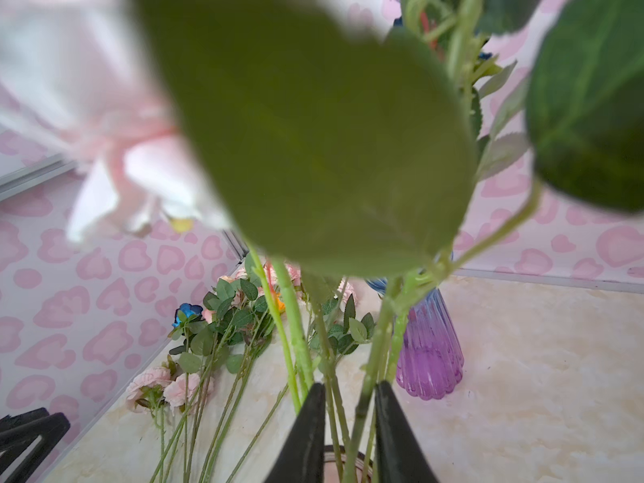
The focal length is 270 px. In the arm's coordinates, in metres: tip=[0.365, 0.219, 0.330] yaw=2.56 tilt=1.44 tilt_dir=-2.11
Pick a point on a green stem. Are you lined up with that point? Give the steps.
Green stem: pixel (242, 460)
Where the gripper would land if it went straight down: (345, 397)
Offset right in the picture: about -0.251 m
Offset up in the picture: about 0.104 m, ignoring height (the point only appears below the landing spot because of the viewpoint)
Picture right, in the arm's axes = (cos(yaw), sin(yaw)) = (cos(2.56), sin(2.56)) = (-0.836, 0.549)
Picture up, in the arm's axes = (-sin(yaw), cos(yaw)) = (-0.549, -0.836)
Move = offset right * picture right + offset up * picture up = -0.251 * (-0.836, 0.549) + 0.104 * (-0.549, -0.836) = (0.153, -0.225) m
Goal = tip + move = (0.365, 0.219) + (0.153, -0.225) = (0.518, -0.006) m
Distance to move = sqrt(0.153^2 + (-0.225)^2) = 0.272 m
Lined up (within 0.02 m)? 0.272 >= 0.02, so no
